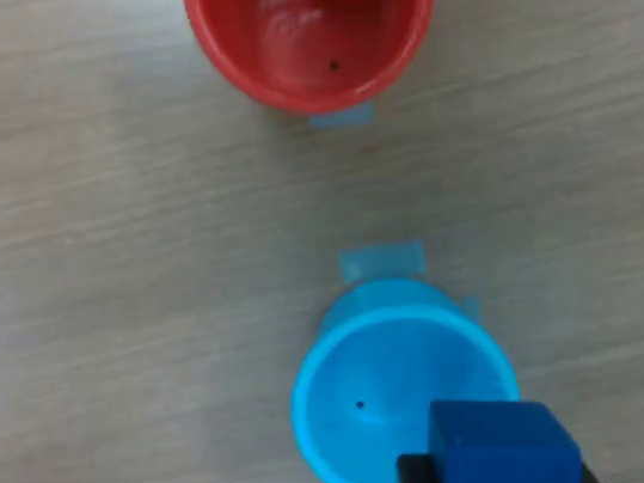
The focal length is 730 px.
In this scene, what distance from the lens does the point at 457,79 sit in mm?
358

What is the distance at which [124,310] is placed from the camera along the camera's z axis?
0.389 meters

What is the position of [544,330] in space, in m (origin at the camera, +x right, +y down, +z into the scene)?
(0.118, 0.047, 0.386)

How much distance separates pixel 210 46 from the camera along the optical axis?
0.281m

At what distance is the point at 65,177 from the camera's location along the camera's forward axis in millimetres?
374

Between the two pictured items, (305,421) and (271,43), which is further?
(271,43)

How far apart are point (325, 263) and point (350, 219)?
0.027 m

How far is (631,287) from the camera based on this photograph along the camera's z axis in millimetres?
380

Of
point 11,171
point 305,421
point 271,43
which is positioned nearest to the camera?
point 305,421

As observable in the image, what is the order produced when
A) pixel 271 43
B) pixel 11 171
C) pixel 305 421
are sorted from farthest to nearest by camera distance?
pixel 11 171, pixel 271 43, pixel 305 421

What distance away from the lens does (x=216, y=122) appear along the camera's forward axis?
366 mm

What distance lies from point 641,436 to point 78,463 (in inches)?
12.23

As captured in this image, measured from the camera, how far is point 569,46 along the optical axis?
353 mm

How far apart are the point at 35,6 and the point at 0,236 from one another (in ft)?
0.379

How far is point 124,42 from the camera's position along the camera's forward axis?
0.359m

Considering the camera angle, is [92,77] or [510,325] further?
[510,325]

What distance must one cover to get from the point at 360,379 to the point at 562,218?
0.443 ft

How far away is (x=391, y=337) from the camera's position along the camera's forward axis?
38.3 centimetres

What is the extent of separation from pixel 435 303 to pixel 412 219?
0.060 meters

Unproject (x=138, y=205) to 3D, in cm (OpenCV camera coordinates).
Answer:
(-9.4, -1.9, 37.6)

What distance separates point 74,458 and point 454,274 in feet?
0.762

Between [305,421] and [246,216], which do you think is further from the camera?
[246,216]

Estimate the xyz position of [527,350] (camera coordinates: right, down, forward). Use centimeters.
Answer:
(11.0, 5.9, 38.9)
